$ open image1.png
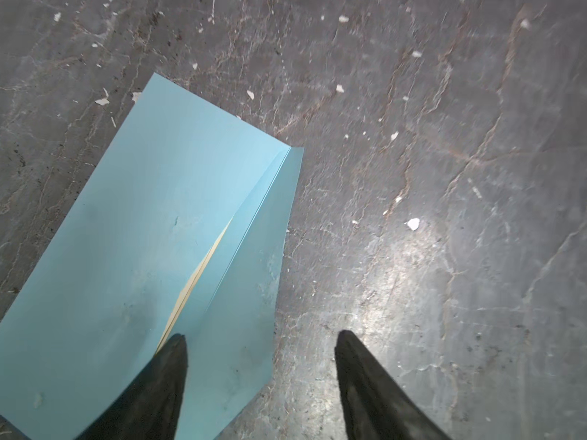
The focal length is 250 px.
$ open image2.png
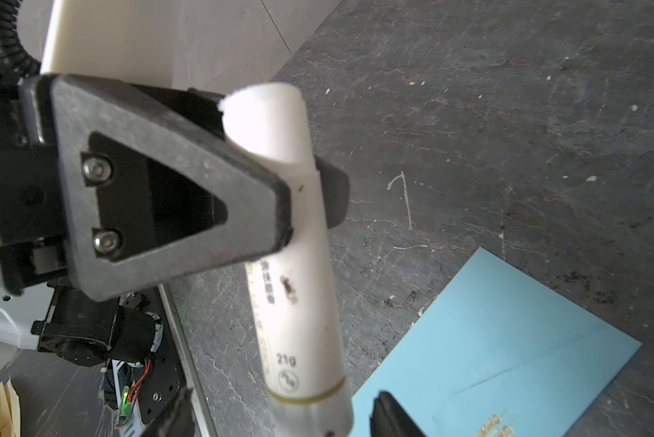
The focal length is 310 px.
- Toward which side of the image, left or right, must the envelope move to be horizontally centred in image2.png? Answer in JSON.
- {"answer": "left"}
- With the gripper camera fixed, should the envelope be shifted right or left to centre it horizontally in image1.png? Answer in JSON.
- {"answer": "right"}
